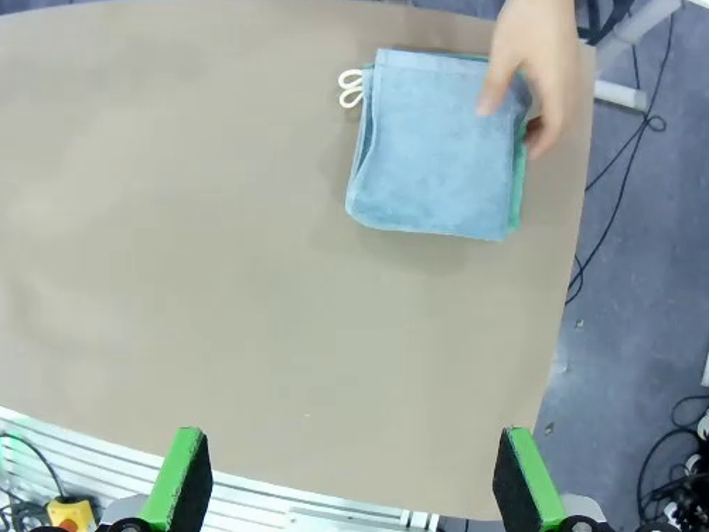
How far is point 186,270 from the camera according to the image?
591 mm

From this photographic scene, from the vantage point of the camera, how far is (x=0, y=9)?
1.496 meters

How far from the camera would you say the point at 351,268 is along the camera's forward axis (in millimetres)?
574

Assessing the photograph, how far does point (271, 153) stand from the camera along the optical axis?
0.573 m

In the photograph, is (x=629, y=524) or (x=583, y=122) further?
(x=629, y=524)

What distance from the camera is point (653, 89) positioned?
1.360 meters

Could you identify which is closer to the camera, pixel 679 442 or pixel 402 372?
pixel 402 372

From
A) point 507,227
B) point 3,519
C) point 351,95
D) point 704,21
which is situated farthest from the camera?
point 704,21

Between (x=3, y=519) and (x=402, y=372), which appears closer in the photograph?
(x=402, y=372)

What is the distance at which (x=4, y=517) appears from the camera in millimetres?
752

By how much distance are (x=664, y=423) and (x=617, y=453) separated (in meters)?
0.190

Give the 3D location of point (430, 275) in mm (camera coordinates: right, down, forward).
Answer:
(85, 10, 567)

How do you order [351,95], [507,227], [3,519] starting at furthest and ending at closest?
[3,519], [351,95], [507,227]

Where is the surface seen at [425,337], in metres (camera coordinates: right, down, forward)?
(0.080, 0.080, 0.572)

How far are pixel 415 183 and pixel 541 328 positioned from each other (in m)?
0.224

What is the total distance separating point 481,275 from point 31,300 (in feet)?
1.946

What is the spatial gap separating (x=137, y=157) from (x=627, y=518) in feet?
5.907

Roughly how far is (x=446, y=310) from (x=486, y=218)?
12.3cm

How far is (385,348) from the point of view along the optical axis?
577mm

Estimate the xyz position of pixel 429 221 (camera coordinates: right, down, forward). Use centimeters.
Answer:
(7.4, -4.5, 50.5)

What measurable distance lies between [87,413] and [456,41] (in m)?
0.672

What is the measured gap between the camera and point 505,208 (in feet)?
1.631

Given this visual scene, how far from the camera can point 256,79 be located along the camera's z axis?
1.864ft
